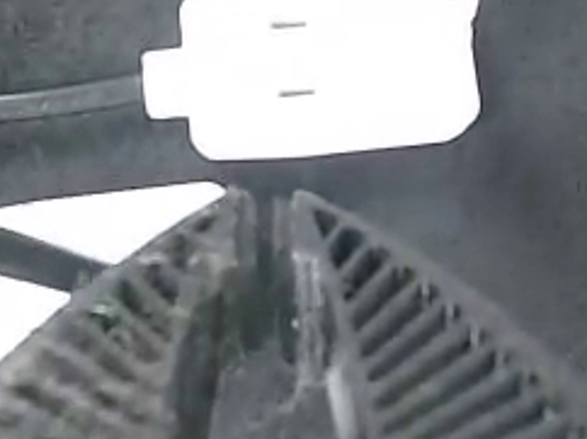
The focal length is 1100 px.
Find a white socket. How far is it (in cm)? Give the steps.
Pixel: (316, 73)
Edges: (141, 81), (472, 50)
Apparent span = √((472 - 141)² + (81 - 50)²) = 332 px
Physical span ≈ 5.6 cm
Distance = focal length · physical span / apparent span = 1100 · 5.6 / 332 = 18.6 cm
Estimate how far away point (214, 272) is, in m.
0.120
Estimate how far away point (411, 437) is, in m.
0.094
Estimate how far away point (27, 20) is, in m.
0.196
